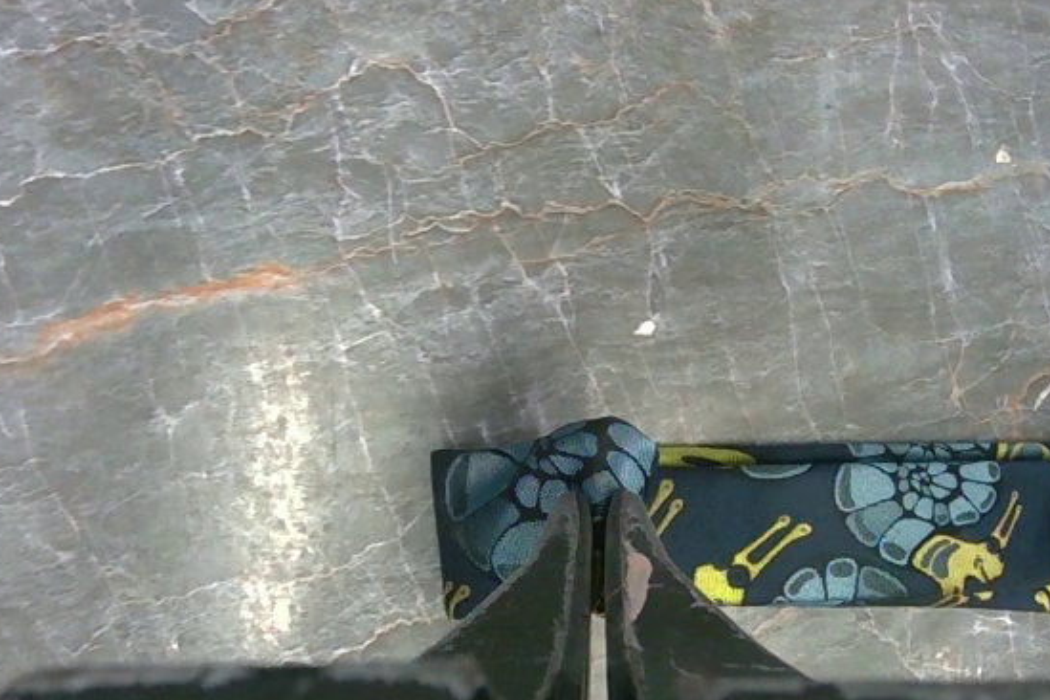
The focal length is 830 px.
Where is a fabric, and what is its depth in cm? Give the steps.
Pixel: (853, 523)
Endpoints: (891, 442), (891, 603)
Apparent span = 603 − 442 = 161 px
Physical span ≈ 3.9 cm
Distance = focal length × physical span ÷ apparent span = 830 × 3.9 ÷ 161 = 20.1 cm
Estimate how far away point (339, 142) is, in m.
0.181
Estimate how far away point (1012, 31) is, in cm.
21.4
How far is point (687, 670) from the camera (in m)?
0.075
